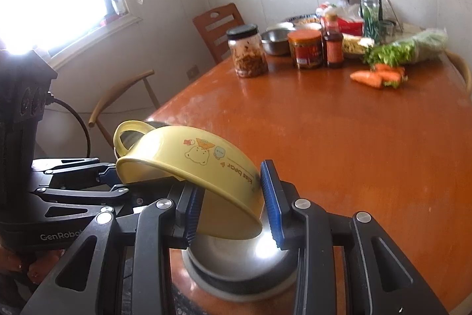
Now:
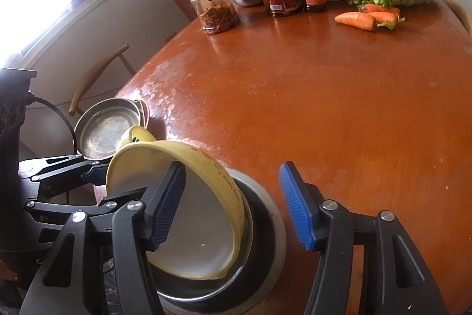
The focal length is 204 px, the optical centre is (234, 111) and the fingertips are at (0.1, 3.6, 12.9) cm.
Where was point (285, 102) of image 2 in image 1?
[307, 144]
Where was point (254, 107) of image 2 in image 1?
[282, 147]
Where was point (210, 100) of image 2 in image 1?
[245, 137]
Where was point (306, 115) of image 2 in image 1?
[323, 155]
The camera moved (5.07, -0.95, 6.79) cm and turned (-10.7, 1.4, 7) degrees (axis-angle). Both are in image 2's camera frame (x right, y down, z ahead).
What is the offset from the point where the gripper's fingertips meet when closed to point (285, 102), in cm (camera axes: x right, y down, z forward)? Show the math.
Same point in image 1: (307, 144)
Lens distortion: too large to triangulate
Depth by eye ≈ 27.1 cm
Right of the camera = (x - centre x) · depth / focal length = (285 - 234) · 27.1 / 204 = 6.8 cm
Down from the camera = (y - centre y) · depth / focal length = (102 - 111) · 27.1 / 204 = -1.2 cm
Offset = (right, down, depth) - fingertips = (6.8, -1.2, 27.1) - (0.1, 3.6, 12.9) = (6.7, -4.8, 14.2) cm
Would the fingertips close on that exact spot? no
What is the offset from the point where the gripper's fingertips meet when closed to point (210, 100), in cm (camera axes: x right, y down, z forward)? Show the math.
Same point in image 1: (245, 137)
Lens distortion: small
Without the rotation = (245, 137) rotated by (10.7, -1.4, -7) degrees = (241, 98)
Disparity in x = 241 - 210 = 31 px
Pixels from centre = 241 - 234 = 7 px
Depth = (focal length · move right - pixels from centre · move ahead) / disparity = (204 · 5.07 - 7 · 6.79) / 31 = (1034.28 - 47.53) / 31 = 986.75 / 31 = 31.8 cm
Right of the camera = (x - centre x) · depth / focal length = (210 - 234) · 31.8 / 204 = -3.7 cm
Down from the camera = (y - centre y) · depth / focal length = (100 - 111) · 31.8 / 204 = -1.7 cm
Offset = (right, down, depth) - fingertips = (-3.7, -1.7, 31.8) - (0.1, 3.6, 12.9) = (-3.8, -5.3, 18.9) cm
Would the fingertips close on that exact spot? no
